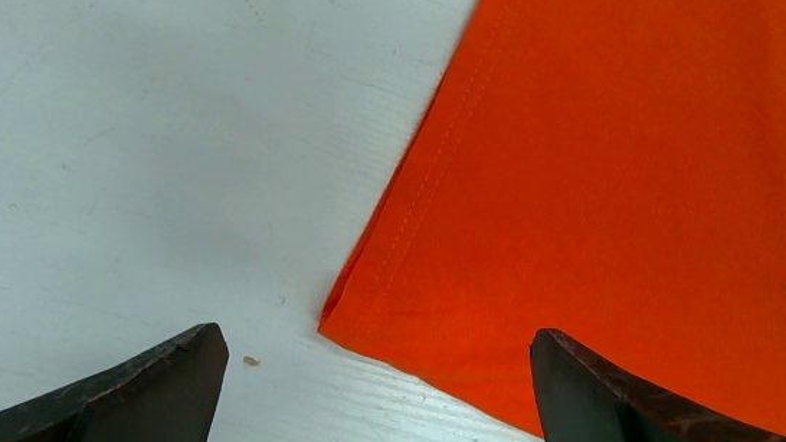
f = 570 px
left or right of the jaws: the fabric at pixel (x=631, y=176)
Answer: right
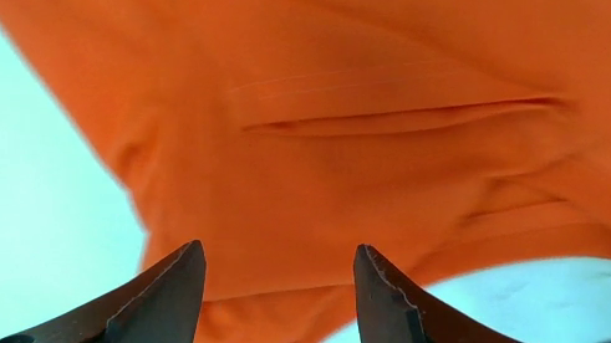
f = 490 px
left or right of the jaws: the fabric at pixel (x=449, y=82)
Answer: right
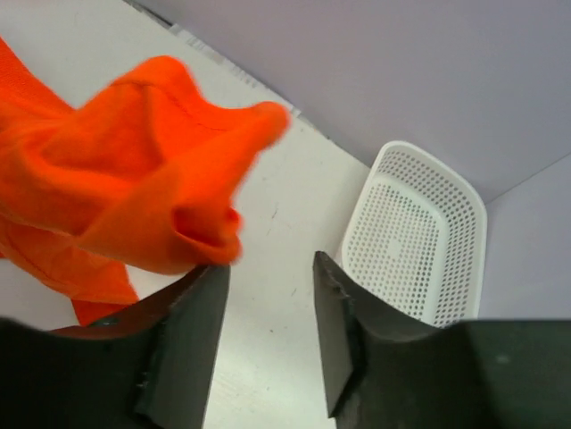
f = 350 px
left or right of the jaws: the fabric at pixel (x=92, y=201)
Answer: left
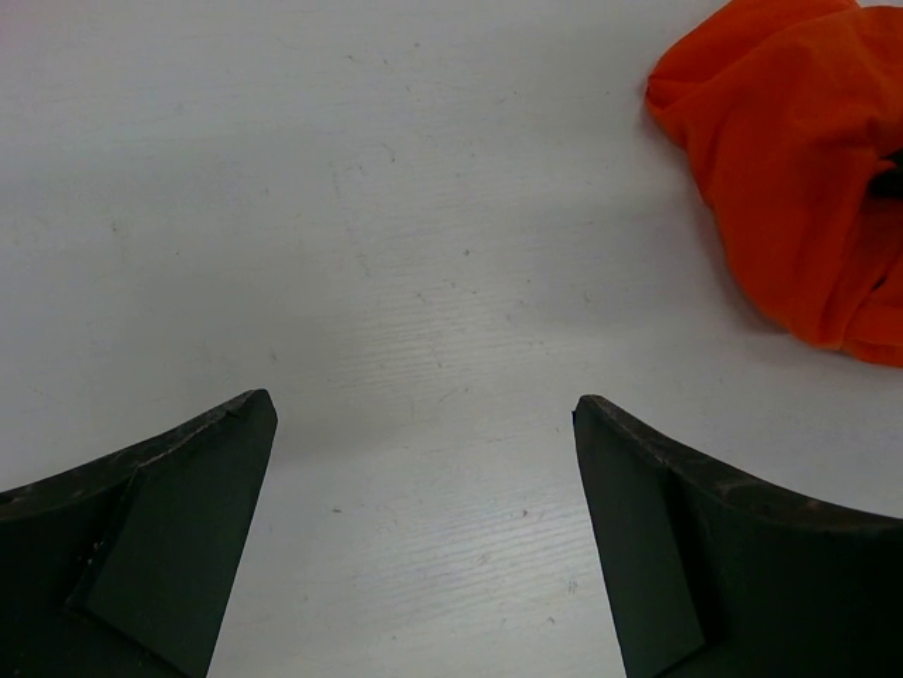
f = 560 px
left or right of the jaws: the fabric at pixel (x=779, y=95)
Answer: right
